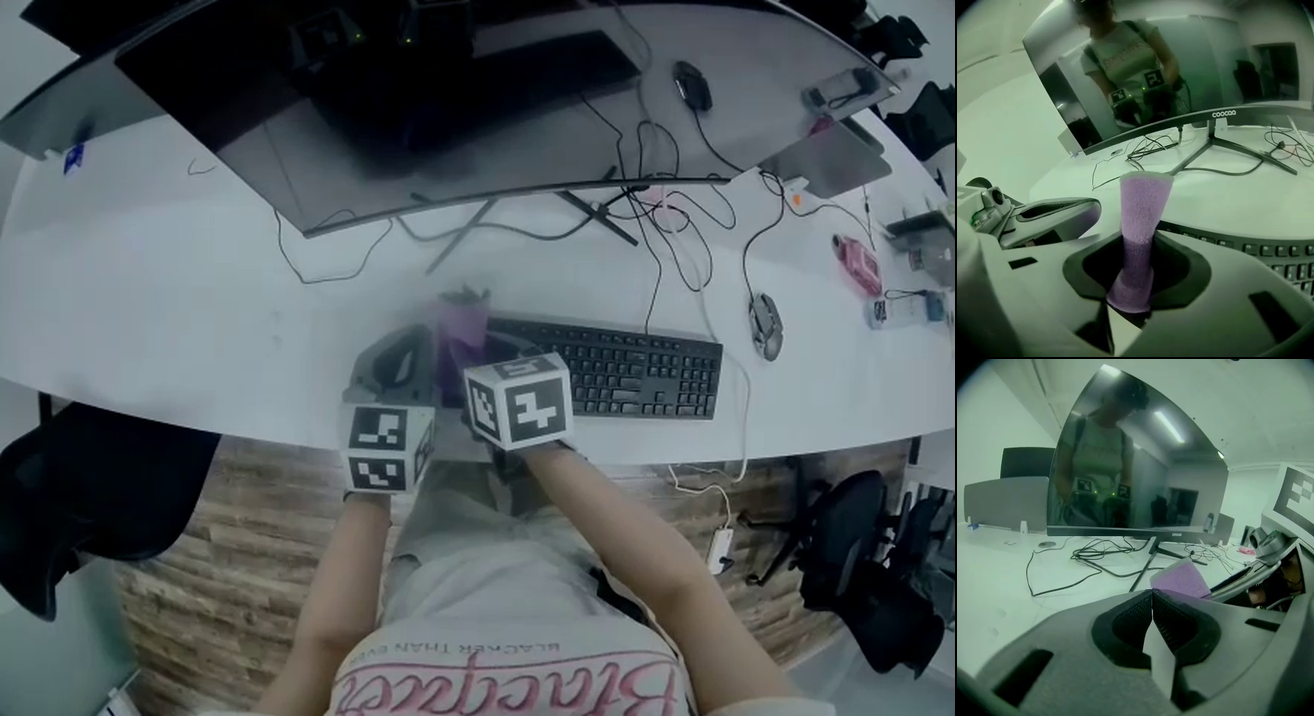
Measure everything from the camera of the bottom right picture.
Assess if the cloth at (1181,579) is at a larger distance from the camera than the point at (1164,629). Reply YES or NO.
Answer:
YES
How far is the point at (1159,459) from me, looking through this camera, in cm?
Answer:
19.2 cm
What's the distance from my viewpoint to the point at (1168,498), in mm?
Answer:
243 mm
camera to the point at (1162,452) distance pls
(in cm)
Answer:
18.9 cm
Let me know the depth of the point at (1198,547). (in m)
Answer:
0.572 m
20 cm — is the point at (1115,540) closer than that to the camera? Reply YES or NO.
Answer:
NO
